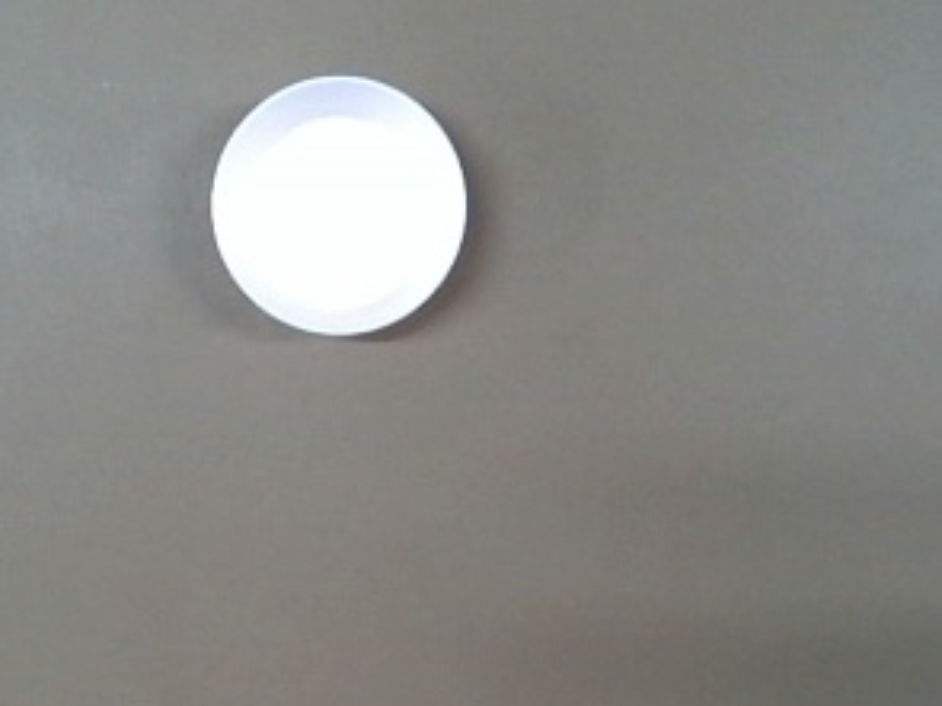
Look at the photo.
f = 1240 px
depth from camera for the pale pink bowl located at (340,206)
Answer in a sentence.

Looking through the camera, the pale pink bowl located at (340,206) is about 62 cm away.

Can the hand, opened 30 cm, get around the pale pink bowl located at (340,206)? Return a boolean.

true

